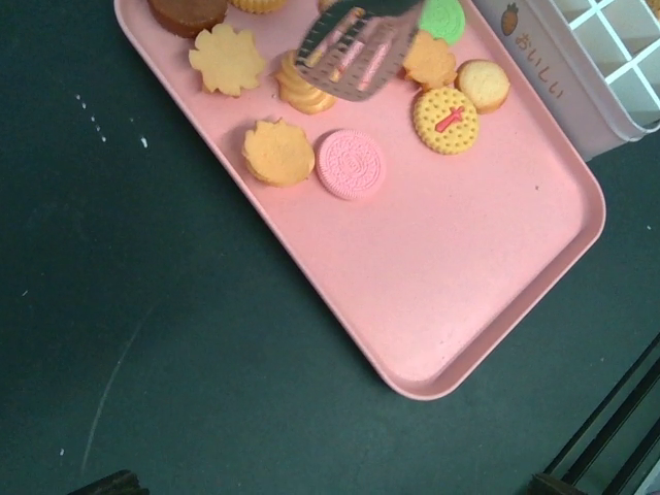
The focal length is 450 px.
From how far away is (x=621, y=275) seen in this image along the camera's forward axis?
33.5cm

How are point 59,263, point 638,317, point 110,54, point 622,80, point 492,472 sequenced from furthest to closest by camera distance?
point 638,317 → point 622,80 → point 492,472 → point 110,54 → point 59,263

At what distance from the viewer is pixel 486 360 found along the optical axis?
28.8cm

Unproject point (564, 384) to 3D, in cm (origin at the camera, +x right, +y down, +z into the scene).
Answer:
(16.0, 9.3, 30.3)

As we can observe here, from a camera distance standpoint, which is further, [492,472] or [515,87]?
[515,87]

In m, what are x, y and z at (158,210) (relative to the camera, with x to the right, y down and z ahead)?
(-0.094, -0.020, 0.246)

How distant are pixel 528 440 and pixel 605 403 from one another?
71 millimetres

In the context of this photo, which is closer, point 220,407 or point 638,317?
point 220,407

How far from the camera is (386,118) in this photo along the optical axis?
296 millimetres

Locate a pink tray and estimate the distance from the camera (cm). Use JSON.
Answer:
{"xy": [470, 278], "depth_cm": 29.4}

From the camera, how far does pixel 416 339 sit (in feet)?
0.902

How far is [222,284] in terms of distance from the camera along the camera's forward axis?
249mm

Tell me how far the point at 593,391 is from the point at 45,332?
341mm

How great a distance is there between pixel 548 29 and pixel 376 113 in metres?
0.128

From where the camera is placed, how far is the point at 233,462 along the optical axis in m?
0.235

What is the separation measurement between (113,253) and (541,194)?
0.931ft

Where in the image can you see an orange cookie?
(303, 91)

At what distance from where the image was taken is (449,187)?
11.84 inches

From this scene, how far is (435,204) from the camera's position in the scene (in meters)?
0.295
